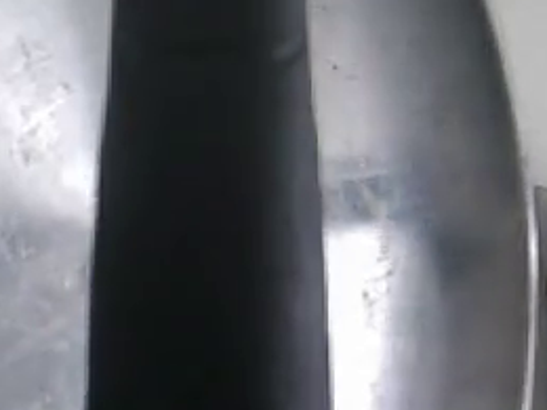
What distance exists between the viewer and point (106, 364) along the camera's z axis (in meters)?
0.080

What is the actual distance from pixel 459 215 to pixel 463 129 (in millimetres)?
17

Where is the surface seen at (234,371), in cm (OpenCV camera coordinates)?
(-0.3, 1.3, 7.8)

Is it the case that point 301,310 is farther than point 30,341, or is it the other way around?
point 30,341

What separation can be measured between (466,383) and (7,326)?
0.100m

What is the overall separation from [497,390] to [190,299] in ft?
0.472

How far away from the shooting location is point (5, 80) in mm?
145

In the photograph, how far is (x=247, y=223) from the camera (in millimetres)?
81

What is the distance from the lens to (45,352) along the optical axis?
0.482 feet

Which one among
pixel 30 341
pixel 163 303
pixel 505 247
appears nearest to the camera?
pixel 163 303

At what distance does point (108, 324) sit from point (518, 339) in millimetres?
149

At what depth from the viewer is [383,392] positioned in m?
0.196

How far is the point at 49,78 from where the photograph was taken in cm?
15.0

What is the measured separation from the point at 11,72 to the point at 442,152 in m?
0.097

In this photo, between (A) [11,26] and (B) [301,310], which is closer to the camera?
(B) [301,310]

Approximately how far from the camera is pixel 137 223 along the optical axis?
8.2cm

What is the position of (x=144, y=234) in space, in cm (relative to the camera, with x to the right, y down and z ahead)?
(-1.0, 0.2, 8.1)

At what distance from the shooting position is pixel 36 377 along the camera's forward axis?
0.146m

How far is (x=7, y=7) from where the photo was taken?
5.72 inches

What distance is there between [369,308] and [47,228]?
0.072 metres

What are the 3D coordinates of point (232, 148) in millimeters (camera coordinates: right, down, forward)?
(-3, -5, 82)

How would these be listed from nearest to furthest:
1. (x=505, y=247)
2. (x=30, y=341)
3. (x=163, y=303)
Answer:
(x=163, y=303) → (x=30, y=341) → (x=505, y=247)
